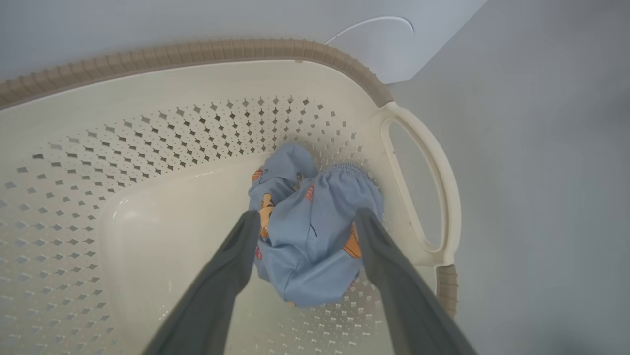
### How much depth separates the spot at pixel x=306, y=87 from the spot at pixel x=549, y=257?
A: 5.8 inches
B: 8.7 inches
A

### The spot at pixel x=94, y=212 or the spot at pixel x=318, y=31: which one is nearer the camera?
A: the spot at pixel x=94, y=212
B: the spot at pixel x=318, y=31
B

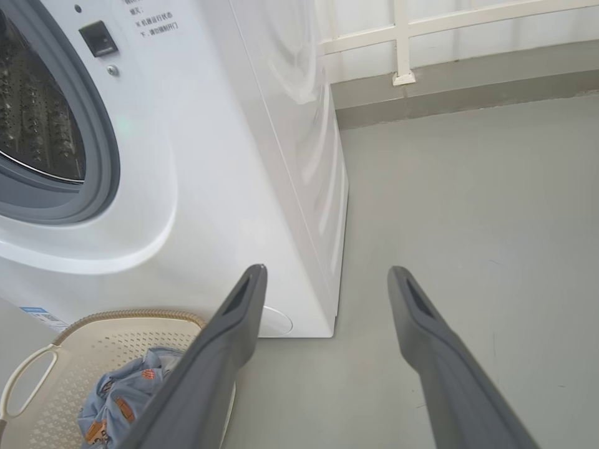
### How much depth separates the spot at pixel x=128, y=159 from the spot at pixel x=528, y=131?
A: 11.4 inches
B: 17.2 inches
B

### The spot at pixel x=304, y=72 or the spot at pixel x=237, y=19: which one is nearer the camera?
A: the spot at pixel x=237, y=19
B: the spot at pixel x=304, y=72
A

